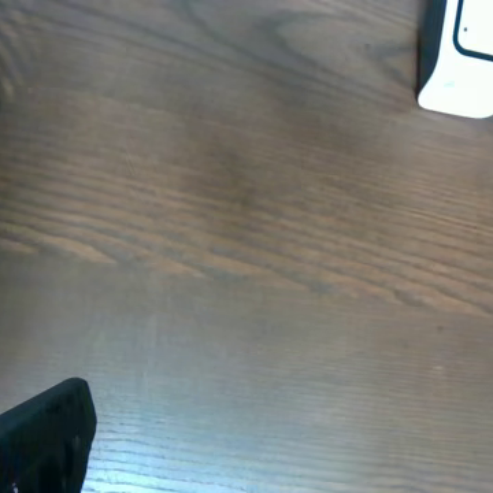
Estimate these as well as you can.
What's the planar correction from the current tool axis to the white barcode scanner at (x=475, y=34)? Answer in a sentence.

It's 15.4 cm right and 6.9 cm up in the gripper's frame.

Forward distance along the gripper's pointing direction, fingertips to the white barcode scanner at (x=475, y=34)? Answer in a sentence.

The gripper's remaining advance to be level with the white barcode scanner at (x=475, y=34) is 37.4 cm.

